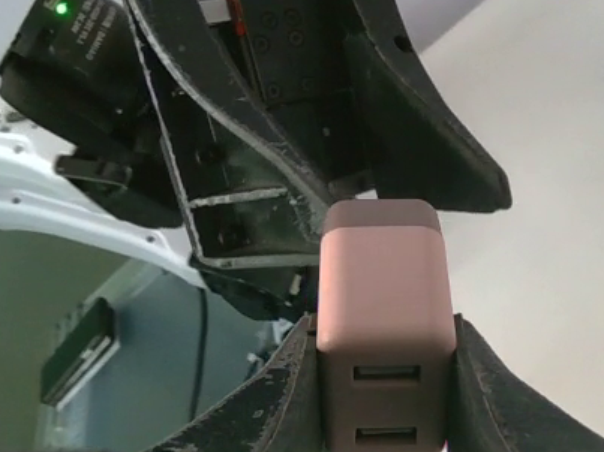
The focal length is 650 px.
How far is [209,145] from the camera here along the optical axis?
0.23 metres

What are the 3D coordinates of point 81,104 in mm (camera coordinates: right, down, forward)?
(-96, -54, 307)

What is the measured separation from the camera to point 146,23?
21.9 cm

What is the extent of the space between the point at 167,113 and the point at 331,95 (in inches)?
2.65

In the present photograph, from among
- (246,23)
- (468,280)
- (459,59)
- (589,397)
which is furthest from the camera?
(459,59)

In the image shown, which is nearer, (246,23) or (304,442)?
(304,442)

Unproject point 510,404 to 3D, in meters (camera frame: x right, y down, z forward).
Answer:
(0.030, 0.026, 0.089)

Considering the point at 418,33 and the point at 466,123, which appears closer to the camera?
the point at 466,123

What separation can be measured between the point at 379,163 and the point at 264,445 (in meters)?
0.20

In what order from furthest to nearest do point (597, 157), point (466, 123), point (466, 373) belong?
point (466, 123) → point (597, 157) → point (466, 373)

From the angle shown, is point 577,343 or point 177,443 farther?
point 577,343

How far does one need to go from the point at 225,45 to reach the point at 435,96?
0.260ft

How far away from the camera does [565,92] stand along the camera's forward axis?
0.53m

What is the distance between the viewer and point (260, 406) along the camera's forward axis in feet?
0.31

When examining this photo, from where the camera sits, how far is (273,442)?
80 mm

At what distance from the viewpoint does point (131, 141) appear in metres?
0.34

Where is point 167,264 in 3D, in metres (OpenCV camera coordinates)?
(-0.103, 0.030, 0.523)

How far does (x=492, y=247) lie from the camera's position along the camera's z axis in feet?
1.65

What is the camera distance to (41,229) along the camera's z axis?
0.55m

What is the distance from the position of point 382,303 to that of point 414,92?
131mm

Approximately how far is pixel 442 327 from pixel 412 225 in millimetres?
28

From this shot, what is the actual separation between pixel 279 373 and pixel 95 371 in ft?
2.82

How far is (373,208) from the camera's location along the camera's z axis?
0.14 m
